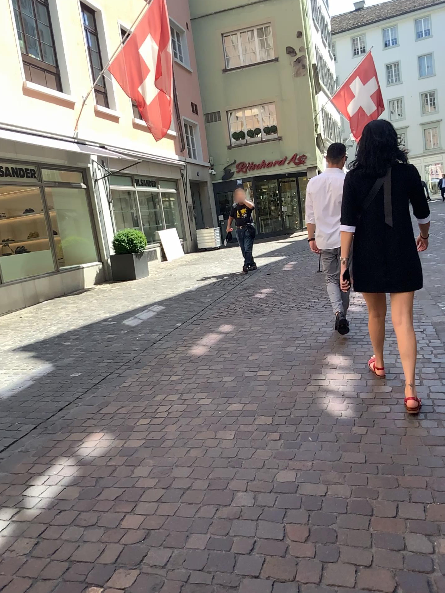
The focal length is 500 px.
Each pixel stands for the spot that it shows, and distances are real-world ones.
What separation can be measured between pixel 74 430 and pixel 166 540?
1.49m

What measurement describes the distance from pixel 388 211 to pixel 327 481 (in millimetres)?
1574

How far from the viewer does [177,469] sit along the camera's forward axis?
8.50ft

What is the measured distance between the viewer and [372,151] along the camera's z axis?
2.90m

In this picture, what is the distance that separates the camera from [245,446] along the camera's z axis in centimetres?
275

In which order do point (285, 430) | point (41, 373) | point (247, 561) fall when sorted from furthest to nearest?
point (41, 373) → point (285, 430) → point (247, 561)

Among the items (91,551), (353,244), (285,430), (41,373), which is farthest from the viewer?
(41,373)

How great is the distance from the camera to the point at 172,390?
3.81m

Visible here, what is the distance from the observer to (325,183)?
14.7 ft

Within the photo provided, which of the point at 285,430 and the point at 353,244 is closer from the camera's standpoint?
the point at 285,430

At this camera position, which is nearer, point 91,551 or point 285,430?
point 91,551

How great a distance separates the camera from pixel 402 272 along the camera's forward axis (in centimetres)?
295

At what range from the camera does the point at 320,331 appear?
4.93 metres

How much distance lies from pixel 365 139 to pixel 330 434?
1.72 meters

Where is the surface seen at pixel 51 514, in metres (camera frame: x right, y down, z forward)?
(-0.80, 1.02, 2.35)

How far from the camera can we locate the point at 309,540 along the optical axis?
6.31 feet

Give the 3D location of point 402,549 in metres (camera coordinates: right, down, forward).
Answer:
(0.66, 0.92, 1.83)

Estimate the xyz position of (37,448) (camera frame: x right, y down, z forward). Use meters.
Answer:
(-1.15, 0.95, 3.11)

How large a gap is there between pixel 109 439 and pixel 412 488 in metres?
1.77

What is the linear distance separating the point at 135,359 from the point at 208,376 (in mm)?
1055

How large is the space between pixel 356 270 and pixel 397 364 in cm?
90

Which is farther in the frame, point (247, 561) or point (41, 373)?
point (41, 373)

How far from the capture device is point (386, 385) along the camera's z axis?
3413 millimetres
